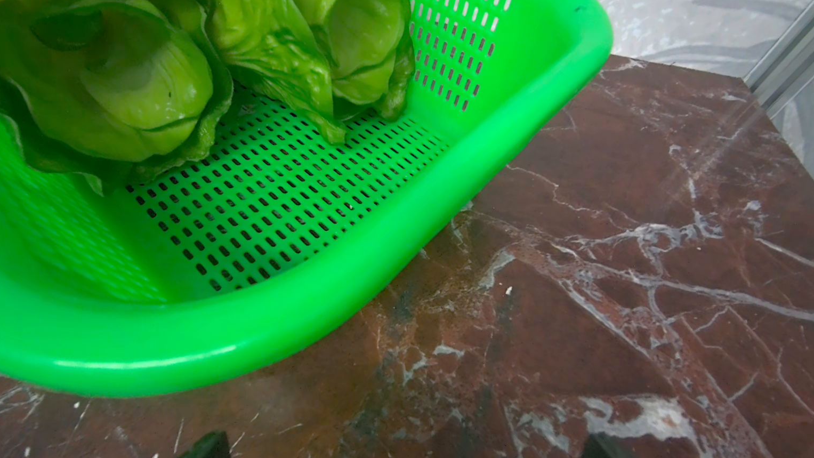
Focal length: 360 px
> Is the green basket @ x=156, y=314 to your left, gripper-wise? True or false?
true
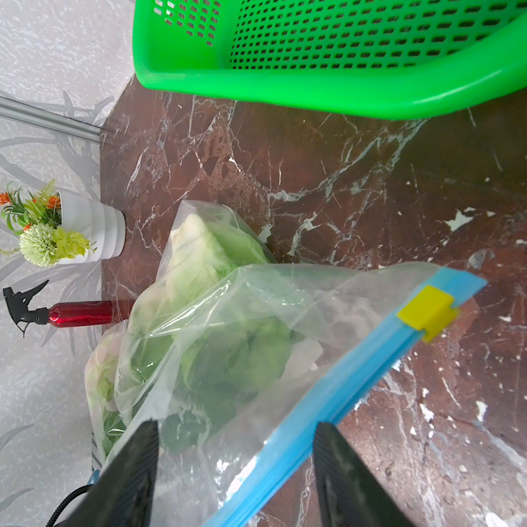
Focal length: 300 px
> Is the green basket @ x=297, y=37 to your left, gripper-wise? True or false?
false
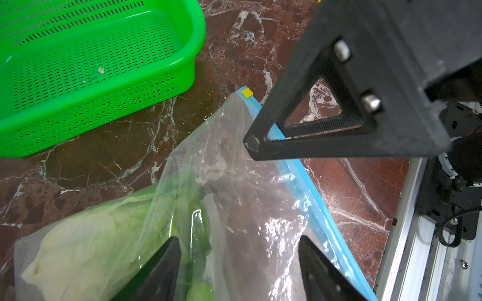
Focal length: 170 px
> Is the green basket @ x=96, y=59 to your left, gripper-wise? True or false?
true
